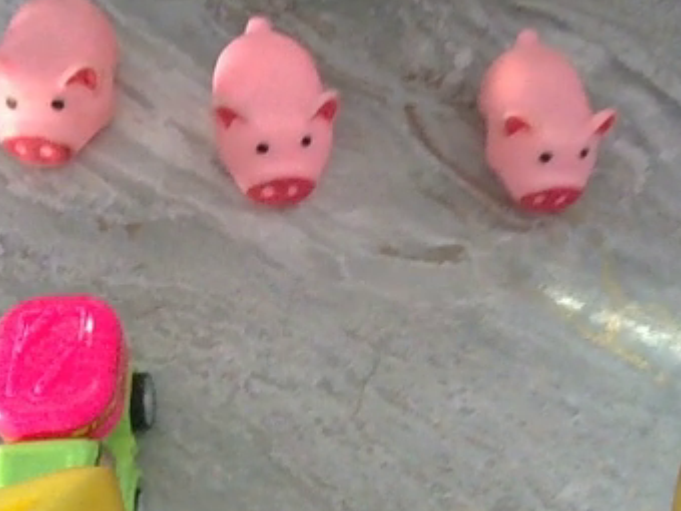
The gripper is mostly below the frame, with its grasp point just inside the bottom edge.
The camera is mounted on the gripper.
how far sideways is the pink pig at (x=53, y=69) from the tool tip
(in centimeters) 8.6 cm left
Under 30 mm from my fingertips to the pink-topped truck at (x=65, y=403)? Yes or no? no
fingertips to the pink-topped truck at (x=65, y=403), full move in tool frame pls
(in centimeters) 6.3 cm left, then 2.5 cm down, then 4.8 cm forward
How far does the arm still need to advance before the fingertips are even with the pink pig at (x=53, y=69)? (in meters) 0.123 m
